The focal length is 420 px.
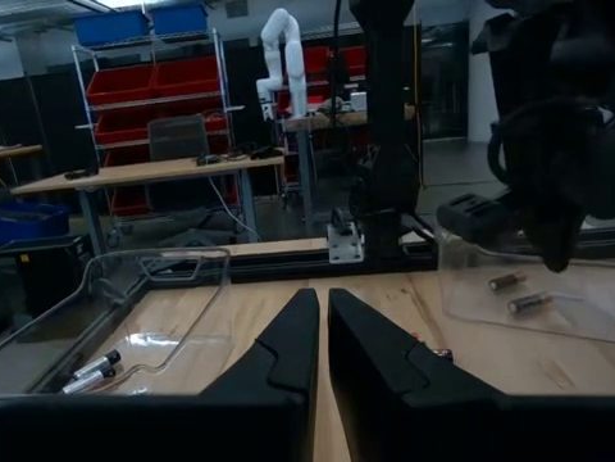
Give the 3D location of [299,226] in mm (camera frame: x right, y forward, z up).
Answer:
(-73, 3361, 36)

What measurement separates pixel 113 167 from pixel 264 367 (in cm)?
365.2

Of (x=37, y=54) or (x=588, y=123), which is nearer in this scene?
(x=588, y=123)

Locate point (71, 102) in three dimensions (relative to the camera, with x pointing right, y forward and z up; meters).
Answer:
(-2.095, 3.532, 1.141)

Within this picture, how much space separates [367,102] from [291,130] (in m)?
2.021

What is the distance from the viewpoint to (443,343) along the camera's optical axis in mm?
432

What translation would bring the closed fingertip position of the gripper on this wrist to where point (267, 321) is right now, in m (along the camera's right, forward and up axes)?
(-0.053, 0.398, -0.091)

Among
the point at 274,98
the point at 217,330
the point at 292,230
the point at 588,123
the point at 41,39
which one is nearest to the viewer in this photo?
the point at 588,123

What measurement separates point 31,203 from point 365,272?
342.7cm

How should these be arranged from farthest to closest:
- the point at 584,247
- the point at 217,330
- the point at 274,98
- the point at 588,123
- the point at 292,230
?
the point at 292,230 → the point at 274,98 → the point at 584,247 → the point at 217,330 → the point at 588,123

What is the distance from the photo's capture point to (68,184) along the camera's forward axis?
2.658m

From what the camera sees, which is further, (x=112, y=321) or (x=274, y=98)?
(x=274, y=98)

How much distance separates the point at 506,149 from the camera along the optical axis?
35.2 centimetres

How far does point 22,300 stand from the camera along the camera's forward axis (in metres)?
2.265

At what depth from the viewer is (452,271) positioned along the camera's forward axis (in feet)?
1.877

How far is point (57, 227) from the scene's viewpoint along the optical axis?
9.534 ft

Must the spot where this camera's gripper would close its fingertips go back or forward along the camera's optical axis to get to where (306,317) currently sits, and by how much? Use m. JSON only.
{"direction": "back", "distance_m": 0.025}

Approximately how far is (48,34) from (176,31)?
70.02 inches

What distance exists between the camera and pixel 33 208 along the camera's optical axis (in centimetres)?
301.6

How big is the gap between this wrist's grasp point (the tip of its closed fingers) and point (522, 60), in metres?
0.291

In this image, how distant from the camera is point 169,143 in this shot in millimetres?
3329

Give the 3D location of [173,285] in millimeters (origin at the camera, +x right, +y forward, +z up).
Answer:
(-205, 622, -83)

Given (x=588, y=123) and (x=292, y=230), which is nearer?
(x=588, y=123)

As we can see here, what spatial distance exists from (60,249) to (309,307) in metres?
2.365

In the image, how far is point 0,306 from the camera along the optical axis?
2.299m

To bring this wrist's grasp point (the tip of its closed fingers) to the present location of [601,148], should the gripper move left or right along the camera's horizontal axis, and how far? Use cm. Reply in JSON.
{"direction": "right", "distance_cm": 20.2}

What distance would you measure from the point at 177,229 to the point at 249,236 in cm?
79.7
